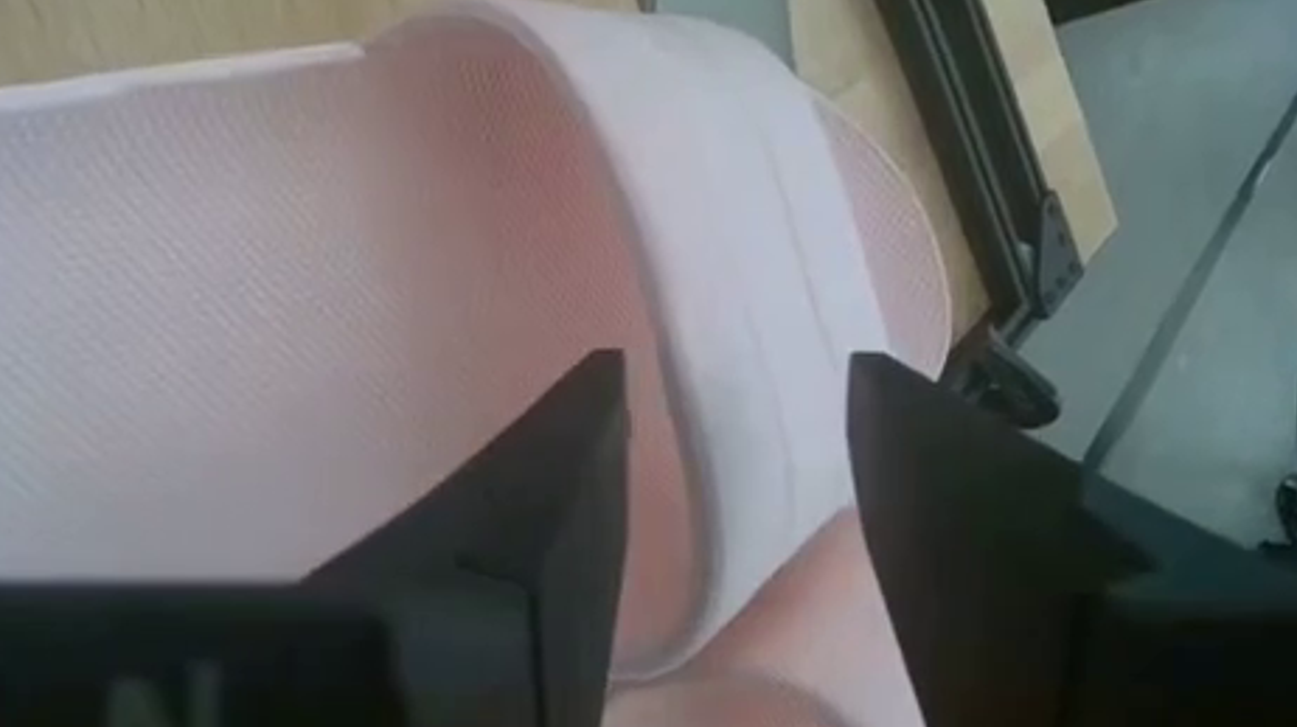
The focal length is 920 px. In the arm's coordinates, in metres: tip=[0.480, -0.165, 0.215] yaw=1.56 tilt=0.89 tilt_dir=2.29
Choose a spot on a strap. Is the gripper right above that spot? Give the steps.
Strap: at (663, 304)
Spot straight below the gripper: (696, 395)
Error right in the picture ≈ -0.004 m
Error up in the picture ≈ 0.011 m
Picture right, in the arm's axes = (cos(yaw), sin(yaw)) = (cos(1.56), sin(1.56)) = (0.011, 1.000)
Picture up, in the arm's axes = (-sin(yaw), cos(yaw)) = (-1.000, 0.011)
Move = error right * picture right + error up * picture up = -0.004 * (0.011, 1.000) + 0.011 * (-1.000, 0.011) = (-0.011, -0.004) m
Goal = tip + move = (0.480, -0.165) + (-0.011, -0.004) = (0.469, -0.169) m
Distance to move = sqrt((-0.011)^2 + (-0.004)^2) = 0.012 m
Lined up (within 0.02 m)? 0.012 < 0.02, so yes
